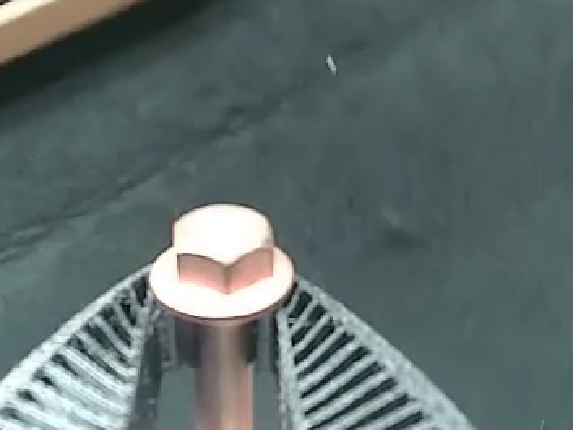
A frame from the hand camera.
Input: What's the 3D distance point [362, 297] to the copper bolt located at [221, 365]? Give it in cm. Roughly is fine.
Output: roughly 20 cm
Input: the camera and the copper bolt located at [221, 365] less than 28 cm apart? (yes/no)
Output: yes
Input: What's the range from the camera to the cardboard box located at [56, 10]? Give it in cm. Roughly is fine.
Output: roughly 33 cm
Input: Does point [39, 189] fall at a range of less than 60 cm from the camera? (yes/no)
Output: yes
